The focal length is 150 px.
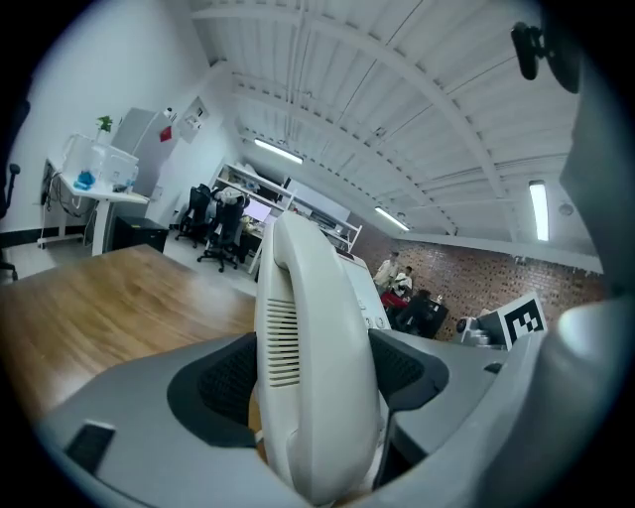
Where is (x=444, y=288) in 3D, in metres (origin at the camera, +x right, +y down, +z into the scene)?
(2.770, 0.796, 2.645)

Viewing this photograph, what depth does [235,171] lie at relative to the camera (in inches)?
129.57

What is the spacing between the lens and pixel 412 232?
4.16 meters

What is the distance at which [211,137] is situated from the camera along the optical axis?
6.736 feet

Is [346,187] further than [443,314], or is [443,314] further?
[346,187]

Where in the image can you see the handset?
(313,367)

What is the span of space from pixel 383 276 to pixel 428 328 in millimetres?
1541

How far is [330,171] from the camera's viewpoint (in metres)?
3.66

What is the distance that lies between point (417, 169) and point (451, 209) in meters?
1.27

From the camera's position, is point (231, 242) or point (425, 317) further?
point (425, 317)

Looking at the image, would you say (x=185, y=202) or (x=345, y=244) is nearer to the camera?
(x=185, y=202)

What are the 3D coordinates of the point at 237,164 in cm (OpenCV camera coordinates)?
(-224.6, -249.3, 361.6)

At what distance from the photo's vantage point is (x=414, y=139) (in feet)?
5.12

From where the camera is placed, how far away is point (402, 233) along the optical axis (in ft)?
14.75

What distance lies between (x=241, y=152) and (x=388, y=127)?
3837 mm

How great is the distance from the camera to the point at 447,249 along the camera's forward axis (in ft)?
9.55

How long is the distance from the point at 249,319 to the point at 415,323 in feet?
9.67

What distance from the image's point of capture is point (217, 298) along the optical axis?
394 millimetres
